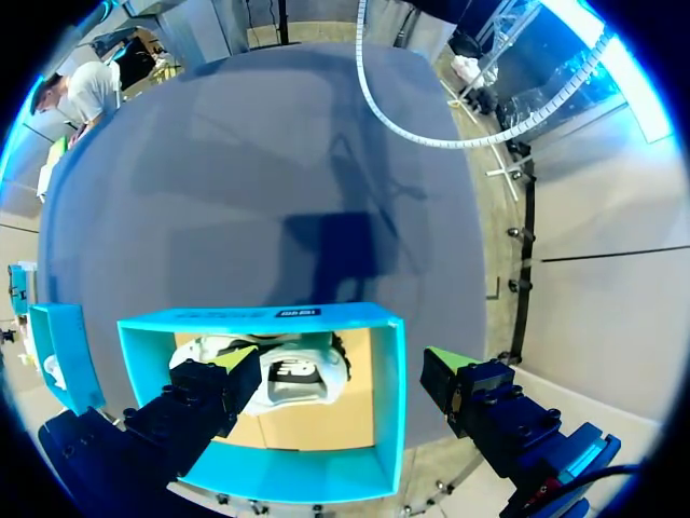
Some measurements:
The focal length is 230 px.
nearest pick (the spot at pixel <388, 154>, the shoe seen at <286, 379>) ... The shoe seen at <286, 379>.
viewer distance to the spot at pixel <272, 77> ... 14.4 inches.
dist the shoe seen at <286, 379> to the spot at pixel <406, 131> ... 19.0 inches.
